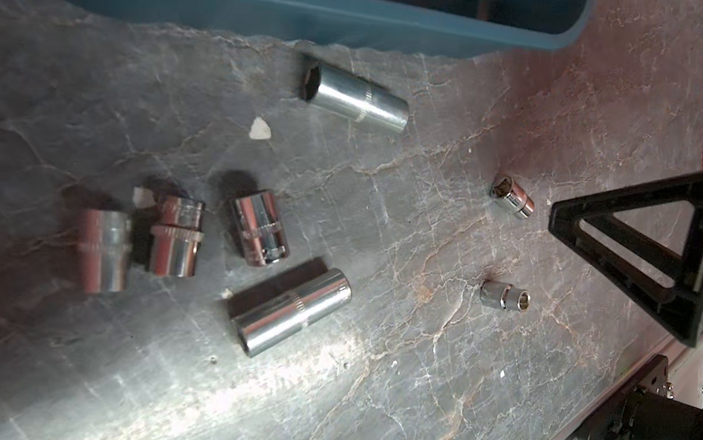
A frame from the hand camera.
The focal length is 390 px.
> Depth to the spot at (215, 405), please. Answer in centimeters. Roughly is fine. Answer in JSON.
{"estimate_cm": 16}
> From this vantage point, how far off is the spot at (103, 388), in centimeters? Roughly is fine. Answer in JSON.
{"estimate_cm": 15}
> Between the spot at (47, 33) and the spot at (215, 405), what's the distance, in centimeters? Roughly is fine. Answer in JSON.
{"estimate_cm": 13}
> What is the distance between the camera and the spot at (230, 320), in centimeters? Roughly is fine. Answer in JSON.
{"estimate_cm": 17}
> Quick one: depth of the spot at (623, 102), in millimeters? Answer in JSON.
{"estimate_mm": 342}
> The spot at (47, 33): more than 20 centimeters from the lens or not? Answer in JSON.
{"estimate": false}
